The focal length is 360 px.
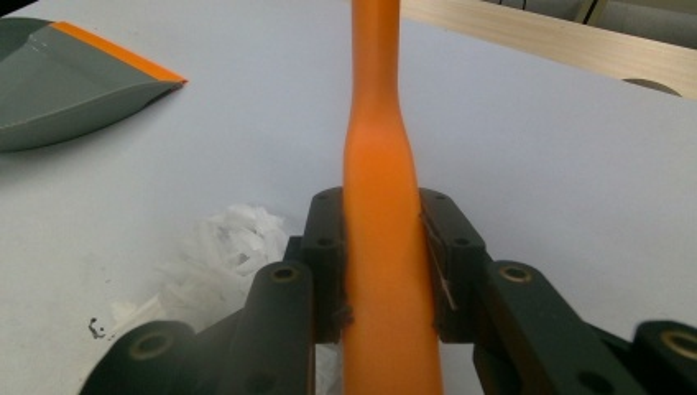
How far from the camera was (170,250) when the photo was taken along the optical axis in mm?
184

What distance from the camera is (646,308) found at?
0.502 feet

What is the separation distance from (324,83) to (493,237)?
6.22 inches

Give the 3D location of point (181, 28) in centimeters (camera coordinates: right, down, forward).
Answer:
(-14.8, -15.2, 31.7)

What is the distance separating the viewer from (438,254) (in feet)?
0.268

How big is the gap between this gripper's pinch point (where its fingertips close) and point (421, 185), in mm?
94

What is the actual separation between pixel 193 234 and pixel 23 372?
8.7 cm

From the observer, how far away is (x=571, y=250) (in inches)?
6.72

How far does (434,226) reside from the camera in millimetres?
87

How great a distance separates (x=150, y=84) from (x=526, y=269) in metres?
0.261

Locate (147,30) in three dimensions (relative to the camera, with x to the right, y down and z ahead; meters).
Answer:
(-0.181, -0.152, 0.320)

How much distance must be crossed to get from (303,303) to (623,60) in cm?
34.9

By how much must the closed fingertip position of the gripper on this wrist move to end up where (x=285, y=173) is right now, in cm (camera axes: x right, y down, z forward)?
(-4.5, -2.3, 9.7)

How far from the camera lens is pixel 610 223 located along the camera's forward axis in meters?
0.178

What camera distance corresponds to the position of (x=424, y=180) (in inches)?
7.93

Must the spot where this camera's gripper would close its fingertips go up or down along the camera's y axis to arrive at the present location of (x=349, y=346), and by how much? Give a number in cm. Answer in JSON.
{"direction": "down", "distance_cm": 2.5}

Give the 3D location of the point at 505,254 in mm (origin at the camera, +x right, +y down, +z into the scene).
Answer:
(77, 27, 172)

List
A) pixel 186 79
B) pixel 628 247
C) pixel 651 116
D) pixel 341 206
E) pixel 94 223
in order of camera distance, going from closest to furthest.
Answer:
pixel 341 206, pixel 628 247, pixel 94 223, pixel 651 116, pixel 186 79

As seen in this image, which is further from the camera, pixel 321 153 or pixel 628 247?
pixel 321 153

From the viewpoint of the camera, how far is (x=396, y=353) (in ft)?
0.245

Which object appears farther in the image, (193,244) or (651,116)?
(651,116)

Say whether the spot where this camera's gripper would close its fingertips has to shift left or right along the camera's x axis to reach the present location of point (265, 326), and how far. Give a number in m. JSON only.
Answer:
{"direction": "left", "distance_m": 0.022}

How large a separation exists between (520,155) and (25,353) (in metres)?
0.266

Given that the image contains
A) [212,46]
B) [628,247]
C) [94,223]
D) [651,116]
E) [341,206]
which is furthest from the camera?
[212,46]

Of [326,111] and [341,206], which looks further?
[326,111]

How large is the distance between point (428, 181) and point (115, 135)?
20.8 cm

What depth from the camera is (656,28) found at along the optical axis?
1.074m
